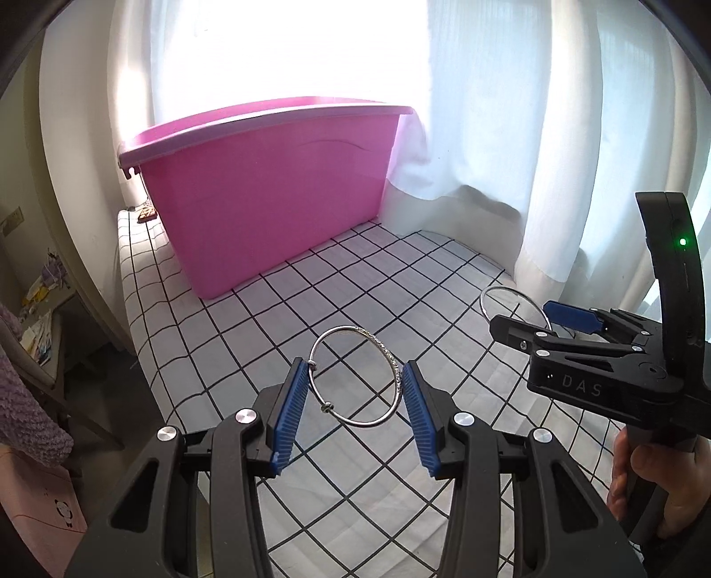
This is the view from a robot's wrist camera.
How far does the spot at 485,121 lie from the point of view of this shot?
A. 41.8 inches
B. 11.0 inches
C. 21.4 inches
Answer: B
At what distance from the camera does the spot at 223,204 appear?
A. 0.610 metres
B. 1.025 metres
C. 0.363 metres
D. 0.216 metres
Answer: D
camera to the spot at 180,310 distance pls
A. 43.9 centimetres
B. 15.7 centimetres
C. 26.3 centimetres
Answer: C
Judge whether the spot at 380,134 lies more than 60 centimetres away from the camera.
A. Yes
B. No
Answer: B
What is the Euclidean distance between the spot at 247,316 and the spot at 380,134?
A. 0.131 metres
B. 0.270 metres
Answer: B
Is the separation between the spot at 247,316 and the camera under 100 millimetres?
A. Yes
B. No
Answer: B
